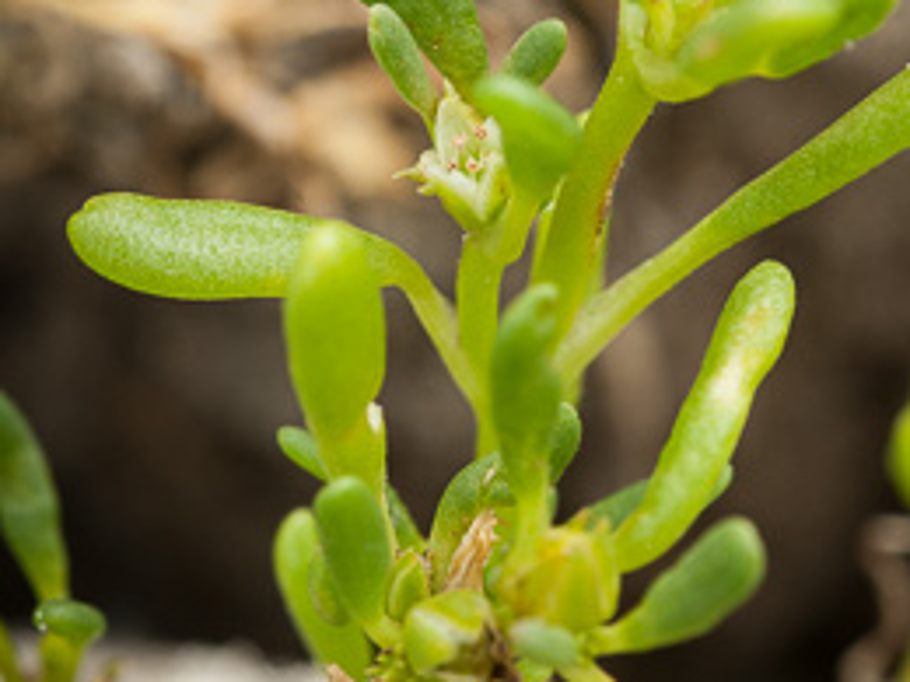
**Question:** Give the depth of the thick succulent leaf at (890, 134) relative to the camera. Reply in plain English.
**Answer:** It's 8.0 cm away.

**Question:** How much distance separates the camera from the sesuvium maritimum plant at (554, 232)? Reply in plain English.
**Answer:** Approximately 8.1 cm.

**Question:** Tell me the distance from the viewpoint to the plant stem at (593, 187). Reply in plain English.
**Answer:** Depth: 8.0 cm.

**Question:** Point (456, 33) is how far from the camera? Reply in plain English.
**Answer:** Estimated at 8.1 cm.

**Question:** From where this photo was taken, how far away is point (442, 302)? Reply in plain English.
**Answer:** Estimated at 8.3 cm.

